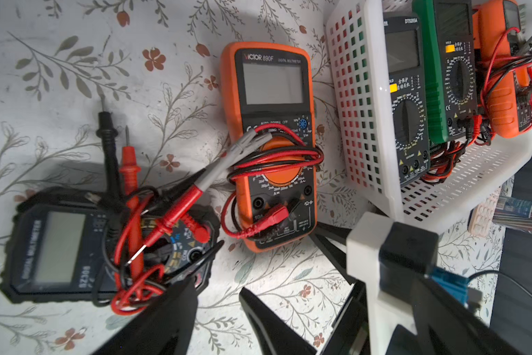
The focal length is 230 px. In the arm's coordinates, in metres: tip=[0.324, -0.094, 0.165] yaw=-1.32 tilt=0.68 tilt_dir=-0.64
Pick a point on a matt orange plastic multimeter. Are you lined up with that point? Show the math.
Matt orange plastic multimeter: at (265, 70)
Going straight down, the gripper lands at: (219, 208)
Offset right in the image: about 0.032 m
Offset up in the image: about 0.115 m
Image right, in the arm's axes = (cos(yaw), sin(yaw)) = (cos(-1.32), sin(-1.32)) = (0.248, -0.969)
Image up, in the arm's axes = (-sin(yaw), cos(yaw)) = (0.969, 0.248)
Move = offset right * image right + offset up * image up = 0.032 * (0.248, -0.969) + 0.115 * (0.969, 0.248) = (0.119, -0.002) m
Goal = tip + move = (0.324, -0.094) + (0.119, -0.002) = (0.443, -0.096) m
Length of the move = sqrt(0.119^2 + (-0.002)^2) = 0.119 m
Lined up (within 0.02 m)? 0.119 >= 0.02, so no
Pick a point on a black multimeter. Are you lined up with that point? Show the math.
Black multimeter: at (405, 74)
Going straight down, the gripper lands at: (219, 208)
Offset right in the image: about 0.176 m
Offset up in the image: about 0.123 m
Image right, in the arm's axes = (cos(yaw), sin(yaw)) = (cos(-1.32), sin(-1.32)) = (0.248, -0.969)
Image up, in the arm's axes = (-sin(yaw), cos(yaw)) = (0.969, 0.248)
Move = offset right * image right + offset up * image up = 0.176 * (0.248, -0.969) + 0.123 * (0.969, 0.248) = (0.163, -0.140) m
Goal = tip + move = (0.324, -0.094) + (0.163, -0.140) = (0.487, -0.234) m
Length of the move = sqrt(0.163^2 + (-0.140)^2) = 0.215 m
Lined up (within 0.02 m)? 0.215 >= 0.02, so no
